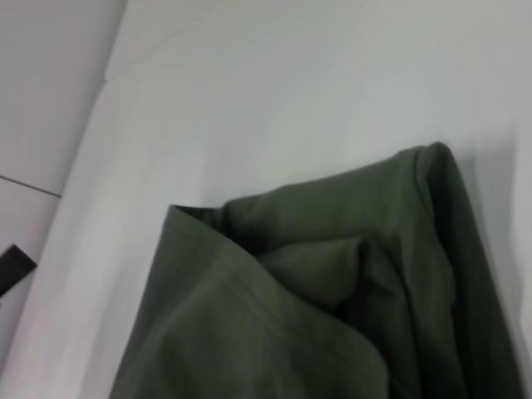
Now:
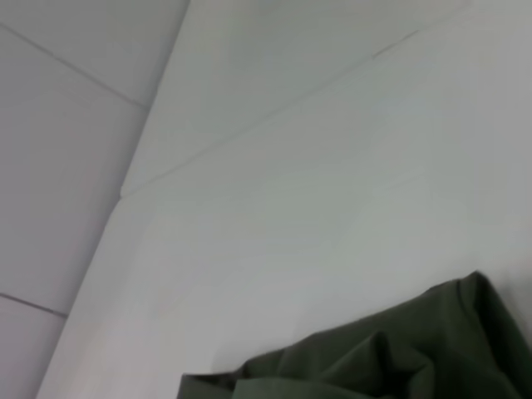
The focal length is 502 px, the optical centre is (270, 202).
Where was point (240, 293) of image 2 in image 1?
[214, 152]
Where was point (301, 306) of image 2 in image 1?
[266, 154]
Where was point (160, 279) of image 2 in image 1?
[144, 150]
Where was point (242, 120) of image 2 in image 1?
out of view
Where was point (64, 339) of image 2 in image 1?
[60, 215]
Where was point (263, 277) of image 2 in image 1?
[235, 134]
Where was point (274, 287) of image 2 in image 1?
[244, 141]
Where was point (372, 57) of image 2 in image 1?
out of view
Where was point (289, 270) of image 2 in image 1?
[257, 125]
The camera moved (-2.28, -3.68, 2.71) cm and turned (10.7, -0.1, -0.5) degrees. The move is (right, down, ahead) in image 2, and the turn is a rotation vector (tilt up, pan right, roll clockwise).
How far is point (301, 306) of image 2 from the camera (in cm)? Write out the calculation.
Match in image 1: (266, 154)
Lens distortion: small
Corrected for the turn = (266, 154) rotated by (-10.7, 0.1, 0.5) degrees = (267, 248)
Parallax in y = 248 - 306 = -58 px
Pixels from centre = 248 - 202 = 46 px
Depth = (focal length * move down - pixels from centre * move ahead) / parallax = (502 * (-3.68) - 46 * 2.71) / (-58) = (-1847.36 - 124.66) / (-58) = -1972.02 / (-58) = 34.0 cm
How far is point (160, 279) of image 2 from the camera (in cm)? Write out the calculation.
Match in image 1: (144, 150)
Lens distortion: small
Corrected for the turn = (144, 150) rotated by (-10.7, 0.1, 0.5) degrees = (145, 243)
Parallax in y = 243 - 279 = -36 px
Pixels from centre = 243 - 202 = 41 px
Depth = (focal length * move down - pixels from centre * move ahead) / parallax = (502 * (-3.68) - 41 * 2.71) / (-36) = (-1847.36 - 111.11) / (-36) = -1958.47 / (-36) = 54.4 cm
